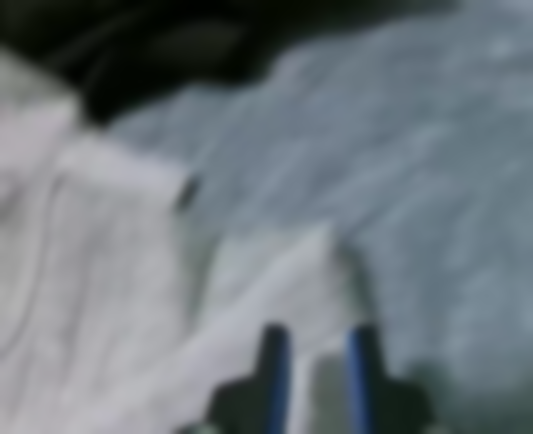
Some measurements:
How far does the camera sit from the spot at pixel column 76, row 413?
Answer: 0.153 metres
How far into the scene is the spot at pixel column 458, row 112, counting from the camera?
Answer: 0.204 metres
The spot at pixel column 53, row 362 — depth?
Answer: 0.170 metres
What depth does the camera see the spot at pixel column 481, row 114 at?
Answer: 0.202 metres
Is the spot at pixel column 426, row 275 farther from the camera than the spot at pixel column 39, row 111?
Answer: No
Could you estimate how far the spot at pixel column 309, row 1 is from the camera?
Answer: 0.243 metres
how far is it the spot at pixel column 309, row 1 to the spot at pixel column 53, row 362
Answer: 0.204 metres
